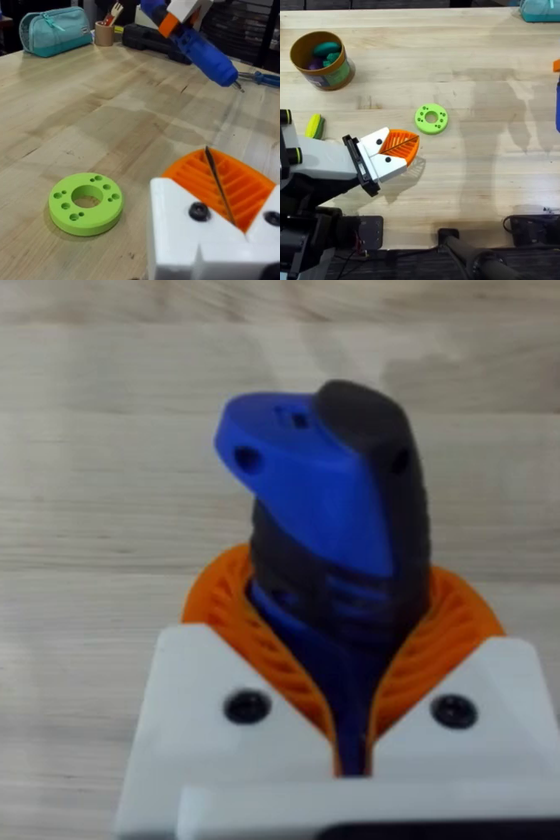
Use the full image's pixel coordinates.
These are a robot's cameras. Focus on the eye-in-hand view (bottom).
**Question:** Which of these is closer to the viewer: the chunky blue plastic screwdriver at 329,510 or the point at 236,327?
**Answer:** the chunky blue plastic screwdriver at 329,510

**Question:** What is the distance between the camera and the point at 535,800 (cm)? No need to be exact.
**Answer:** 11 cm

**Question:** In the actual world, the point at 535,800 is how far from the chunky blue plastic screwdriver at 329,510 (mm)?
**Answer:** 77 mm

